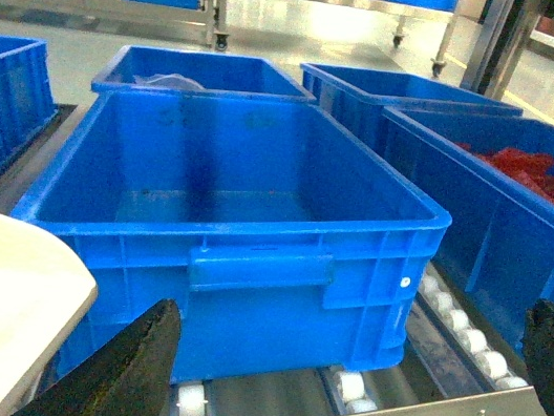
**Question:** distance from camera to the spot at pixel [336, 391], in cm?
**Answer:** 38.1

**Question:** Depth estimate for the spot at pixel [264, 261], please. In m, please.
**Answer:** 0.293

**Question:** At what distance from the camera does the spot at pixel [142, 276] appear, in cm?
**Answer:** 29.7

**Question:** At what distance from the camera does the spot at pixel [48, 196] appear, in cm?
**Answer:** 31.9

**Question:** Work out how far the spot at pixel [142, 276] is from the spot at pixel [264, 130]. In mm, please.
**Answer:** 443

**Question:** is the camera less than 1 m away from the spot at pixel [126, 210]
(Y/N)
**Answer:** Y

